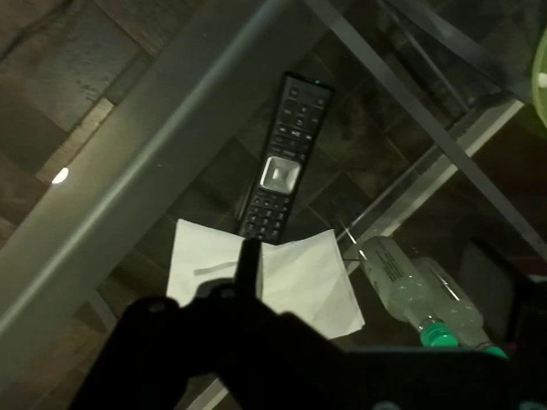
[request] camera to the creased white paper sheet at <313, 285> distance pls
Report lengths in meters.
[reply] roughly 0.485 m
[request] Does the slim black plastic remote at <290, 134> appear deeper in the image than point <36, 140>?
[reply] no
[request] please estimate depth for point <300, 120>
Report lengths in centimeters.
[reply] roughly 39.3 cm
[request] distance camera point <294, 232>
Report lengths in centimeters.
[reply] roughly 46.8 cm
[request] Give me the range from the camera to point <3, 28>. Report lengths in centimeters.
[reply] roughly 101.9 cm
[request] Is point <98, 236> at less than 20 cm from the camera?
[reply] no
